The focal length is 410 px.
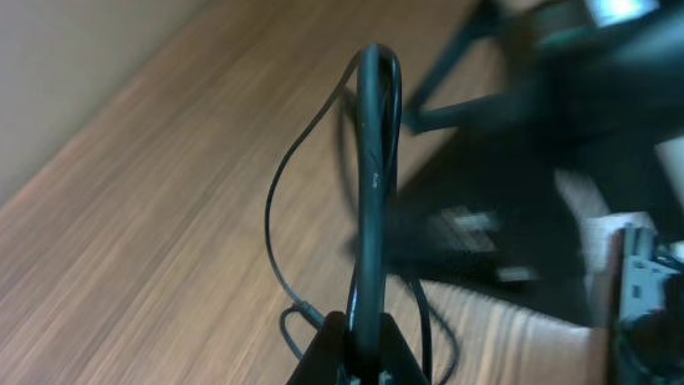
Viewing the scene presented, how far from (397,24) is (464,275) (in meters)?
0.656

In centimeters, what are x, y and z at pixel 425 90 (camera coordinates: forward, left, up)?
(20.2, -4.3, 5.2)

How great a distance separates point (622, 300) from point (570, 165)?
430 mm

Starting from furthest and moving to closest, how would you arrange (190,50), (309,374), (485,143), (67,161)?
(190,50) > (67,161) > (485,143) > (309,374)

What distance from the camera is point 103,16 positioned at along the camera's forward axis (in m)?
0.582

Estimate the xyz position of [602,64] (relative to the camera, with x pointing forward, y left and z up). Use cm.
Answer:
(8.8, -6.0, 2.9)

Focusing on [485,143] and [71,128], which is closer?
[485,143]

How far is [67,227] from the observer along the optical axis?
51.2 cm

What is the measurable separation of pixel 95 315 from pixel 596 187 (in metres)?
0.509

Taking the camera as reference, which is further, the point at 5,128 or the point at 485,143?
the point at 5,128

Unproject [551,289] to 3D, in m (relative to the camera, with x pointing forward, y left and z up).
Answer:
(0.110, -0.059, -0.027)

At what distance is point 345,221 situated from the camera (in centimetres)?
50.9

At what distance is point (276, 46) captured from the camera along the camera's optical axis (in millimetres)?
673

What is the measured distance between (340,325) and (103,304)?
1.551ft

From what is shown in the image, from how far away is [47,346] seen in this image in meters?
0.441

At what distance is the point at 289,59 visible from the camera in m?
0.657

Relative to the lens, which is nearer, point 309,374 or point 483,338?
point 309,374

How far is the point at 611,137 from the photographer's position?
0.315 ft

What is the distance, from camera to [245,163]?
1.821 ft

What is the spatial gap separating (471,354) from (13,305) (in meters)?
0.509

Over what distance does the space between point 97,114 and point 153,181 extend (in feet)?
0.524

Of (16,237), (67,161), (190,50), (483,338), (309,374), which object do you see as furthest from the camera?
(190,50)

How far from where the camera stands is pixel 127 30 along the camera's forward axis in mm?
622
